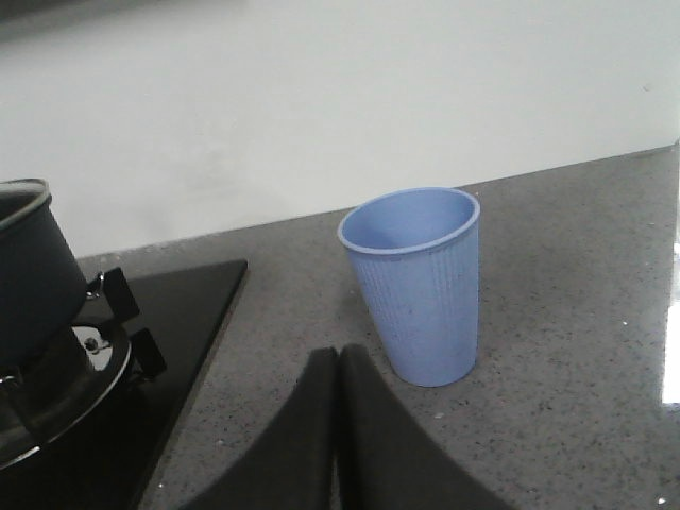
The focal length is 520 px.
Depth comparison of the pot at (44, 286) and the pale blue ribbed cup at (419, 316): the farther is the pot.
The estimated width of the pale blue ribbed cup at (419, 316) is 66 millimeters.
Physically, the pale blue ribbed cup at (419, 316) is about 122 millimeters in length.
The distance from the pale blue ribbed cup at (419, 316) to the pot at (44, 286) is 246 millimeters.
